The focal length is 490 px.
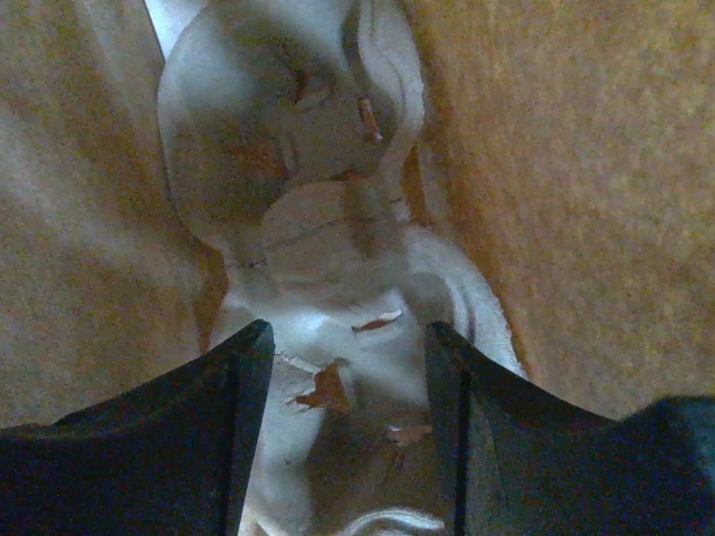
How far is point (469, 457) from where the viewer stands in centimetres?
8.4

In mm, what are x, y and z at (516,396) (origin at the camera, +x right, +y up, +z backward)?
(28, -23, -84)

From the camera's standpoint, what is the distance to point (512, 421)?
0.224 feet

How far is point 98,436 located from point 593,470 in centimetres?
5.3

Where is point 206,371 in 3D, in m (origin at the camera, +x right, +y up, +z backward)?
(-0.031, -0.021, -0.100)

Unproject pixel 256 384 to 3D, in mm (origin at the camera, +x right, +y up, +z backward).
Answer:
(-27, -31, -129)

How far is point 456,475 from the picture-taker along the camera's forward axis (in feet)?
0.313

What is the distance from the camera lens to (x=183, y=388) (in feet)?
0.296

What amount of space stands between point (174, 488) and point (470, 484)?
49 millimetres

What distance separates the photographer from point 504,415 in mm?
73

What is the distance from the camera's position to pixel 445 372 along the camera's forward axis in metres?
0.108

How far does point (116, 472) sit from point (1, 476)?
1.5cm

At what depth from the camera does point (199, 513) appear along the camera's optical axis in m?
0.085

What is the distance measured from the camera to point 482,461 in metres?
0.075

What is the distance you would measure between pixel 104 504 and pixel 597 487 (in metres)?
0.054

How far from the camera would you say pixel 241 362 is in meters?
0.113

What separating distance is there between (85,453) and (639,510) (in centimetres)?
5.3
